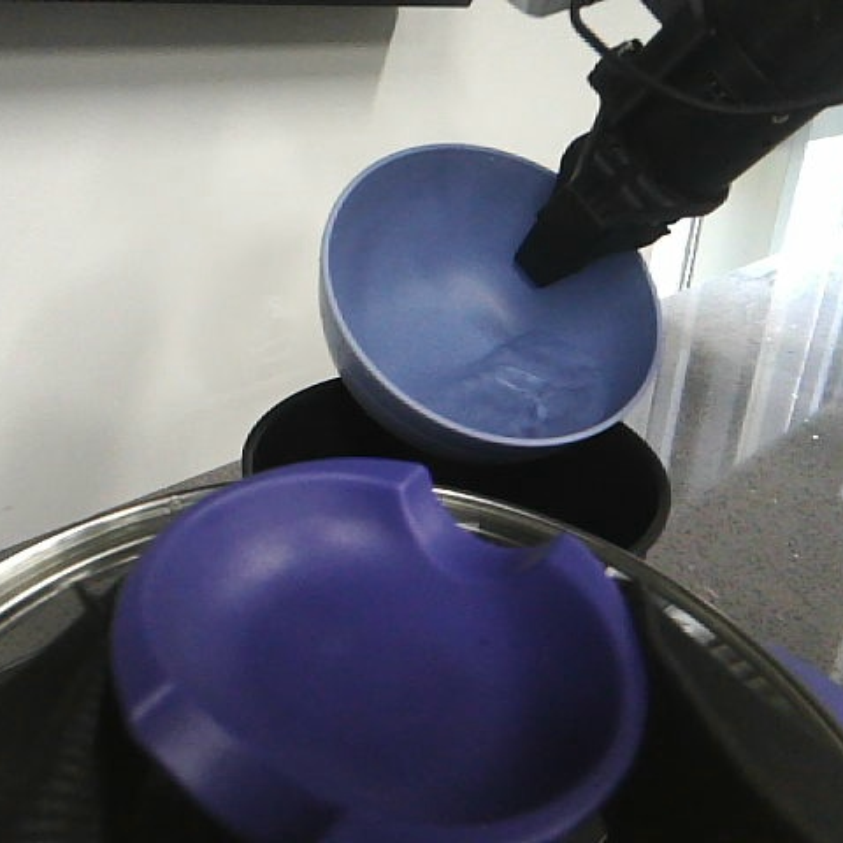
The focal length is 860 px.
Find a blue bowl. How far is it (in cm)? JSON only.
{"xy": [483, 367], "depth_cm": 39.9}
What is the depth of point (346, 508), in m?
0.113
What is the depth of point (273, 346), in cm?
60.4
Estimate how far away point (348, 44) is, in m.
0.552
